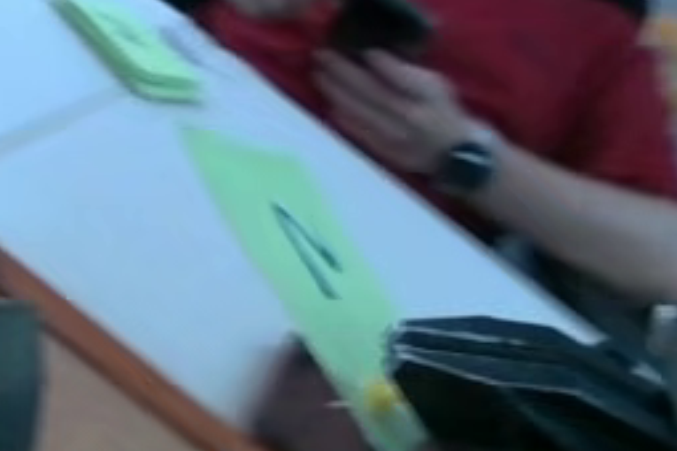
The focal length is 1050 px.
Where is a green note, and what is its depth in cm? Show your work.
Position in the image: (134, 46)
Endpoints: (85, 0), (187, 102)
Span in pixels = sqrt((187 - 85)^2 + (102 - 0)^2) = 144 px
Actual span: about 8.2 cm
Distance from the camera = focal length * actual span / span in pixels = 1050 * 8.2 / 144 = 59.8 cm
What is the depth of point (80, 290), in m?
0.373
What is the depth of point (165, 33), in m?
0.679
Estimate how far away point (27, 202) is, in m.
0.400
